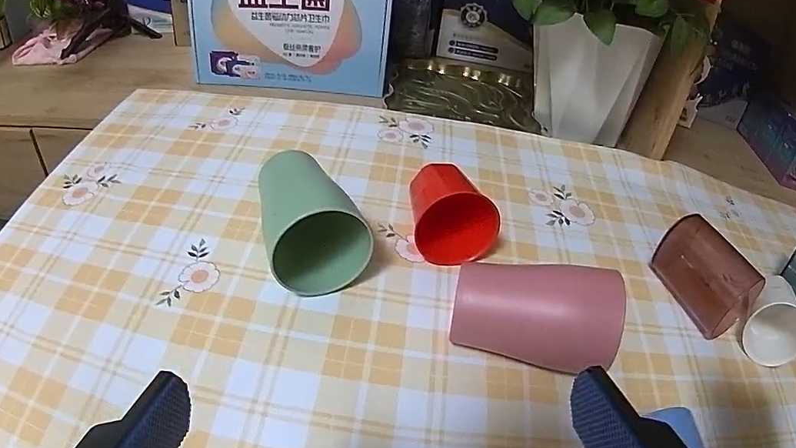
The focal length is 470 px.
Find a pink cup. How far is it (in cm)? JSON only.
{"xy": [554, 316], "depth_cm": 26.2}
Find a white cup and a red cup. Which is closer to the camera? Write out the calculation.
White cup: at (775, 327), depth ≈ 29.7 cm
Red cup: at (455, 219), depth ≈ 38.1 cm
Comparison: 29.7 < 38.1
Closer: white cup
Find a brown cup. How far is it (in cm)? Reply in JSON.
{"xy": [707, 275], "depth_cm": 31.3}
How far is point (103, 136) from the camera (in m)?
0.46
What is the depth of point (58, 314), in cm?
28.7
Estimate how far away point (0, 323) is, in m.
0.27
